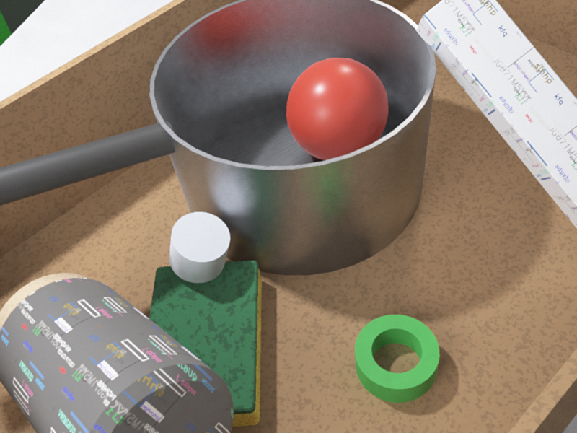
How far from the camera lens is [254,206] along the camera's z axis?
445 mm

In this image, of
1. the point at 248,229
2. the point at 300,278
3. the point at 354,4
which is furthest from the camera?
the point at 354,4

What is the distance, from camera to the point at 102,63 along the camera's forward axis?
517 millimetres

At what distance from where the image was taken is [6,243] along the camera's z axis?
53.9 centimetres

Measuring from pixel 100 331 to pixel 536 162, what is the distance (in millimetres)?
295

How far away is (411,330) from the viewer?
0.441 meters

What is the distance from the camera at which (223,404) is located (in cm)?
34.6

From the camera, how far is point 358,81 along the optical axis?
512 mm

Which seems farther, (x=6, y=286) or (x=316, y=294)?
(x=6, y=286)

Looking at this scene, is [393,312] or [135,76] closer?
[393,312]

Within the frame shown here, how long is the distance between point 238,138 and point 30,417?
1.020ft

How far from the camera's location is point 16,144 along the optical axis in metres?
0.499

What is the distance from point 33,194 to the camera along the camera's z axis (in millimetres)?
419

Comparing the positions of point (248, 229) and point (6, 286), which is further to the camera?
point (6, 286)

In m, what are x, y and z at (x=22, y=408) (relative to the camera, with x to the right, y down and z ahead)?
(-0.143, 0.103, 0.366)

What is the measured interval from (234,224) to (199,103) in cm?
14.0

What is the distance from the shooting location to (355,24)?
545 mm

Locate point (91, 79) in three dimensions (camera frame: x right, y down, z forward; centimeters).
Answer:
(-15.0, -10.5, 51.7)

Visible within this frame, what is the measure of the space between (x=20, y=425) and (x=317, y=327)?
0.206 metres

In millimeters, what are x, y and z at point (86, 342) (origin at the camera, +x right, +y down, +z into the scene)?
(-103, 64, 347)

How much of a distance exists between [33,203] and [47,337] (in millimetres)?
204

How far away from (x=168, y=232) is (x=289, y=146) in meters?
0.129

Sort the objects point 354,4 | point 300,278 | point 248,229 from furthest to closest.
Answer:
1. point 354,4
2. point 300,278
3. point 248,229
